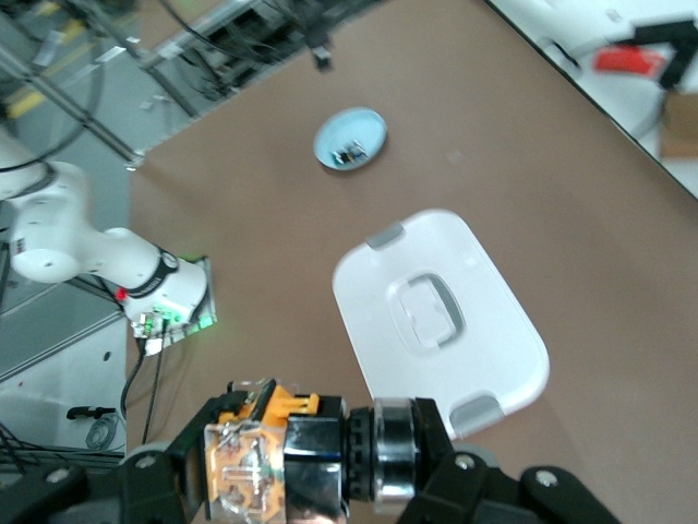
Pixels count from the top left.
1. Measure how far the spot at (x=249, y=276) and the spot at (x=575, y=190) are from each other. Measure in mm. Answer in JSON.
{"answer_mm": 714}
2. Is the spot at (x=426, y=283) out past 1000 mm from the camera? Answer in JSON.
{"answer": false}
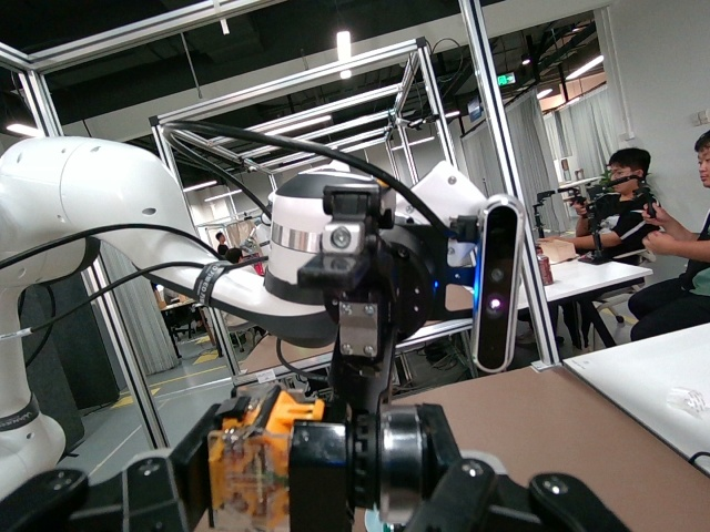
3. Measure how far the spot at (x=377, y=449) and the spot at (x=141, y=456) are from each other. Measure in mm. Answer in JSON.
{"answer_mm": 69}
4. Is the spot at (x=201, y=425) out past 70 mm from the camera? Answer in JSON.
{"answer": true}
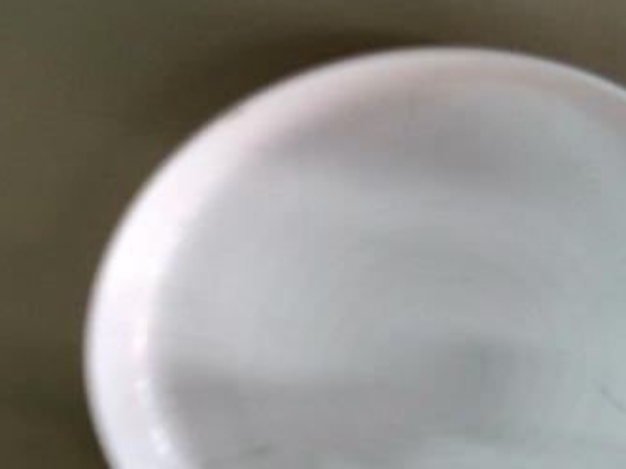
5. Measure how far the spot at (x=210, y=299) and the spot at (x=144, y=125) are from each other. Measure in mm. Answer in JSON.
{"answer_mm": 49}
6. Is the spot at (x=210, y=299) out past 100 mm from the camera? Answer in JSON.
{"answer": true}
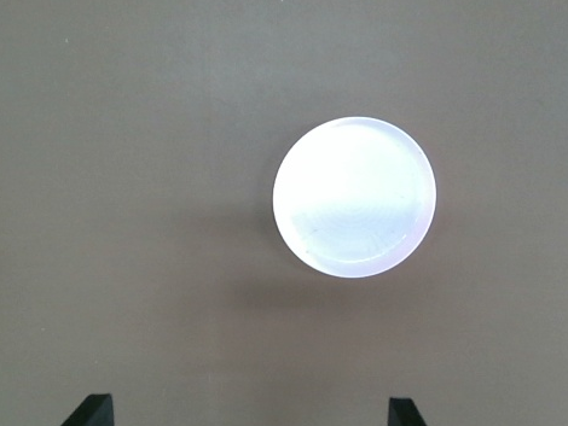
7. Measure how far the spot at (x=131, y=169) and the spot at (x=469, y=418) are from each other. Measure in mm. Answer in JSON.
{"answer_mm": 534}
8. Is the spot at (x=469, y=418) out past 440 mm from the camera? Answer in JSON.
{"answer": true}
